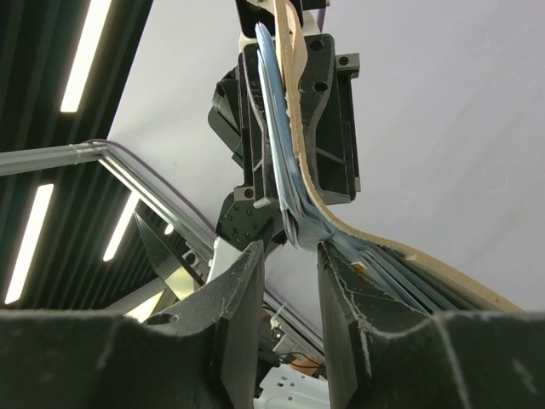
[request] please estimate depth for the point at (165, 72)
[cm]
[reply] The point at (165, 72) has a depth from the camera of 76.3 centimeters.
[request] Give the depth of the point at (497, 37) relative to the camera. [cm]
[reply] From the lens, the point at (497, 37) is about 49.8 centimeters away.
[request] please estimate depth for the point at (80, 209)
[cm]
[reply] From where the picture was taken, the point at (80, 209) is about 306.6 centimeters away.
